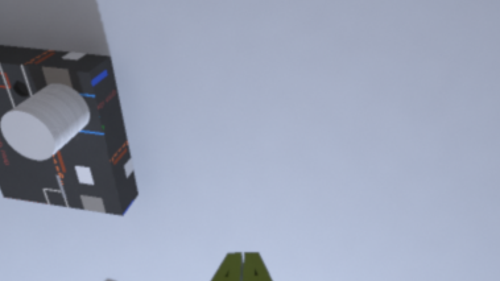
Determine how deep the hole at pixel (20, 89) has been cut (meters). approximately 0.005 m
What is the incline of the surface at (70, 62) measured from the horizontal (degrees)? approximately 89°
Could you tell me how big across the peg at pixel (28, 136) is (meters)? approximately 0.034 m
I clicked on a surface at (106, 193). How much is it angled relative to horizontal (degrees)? approximately 0°
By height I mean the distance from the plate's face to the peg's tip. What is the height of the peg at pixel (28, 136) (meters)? approximately 0.038 m
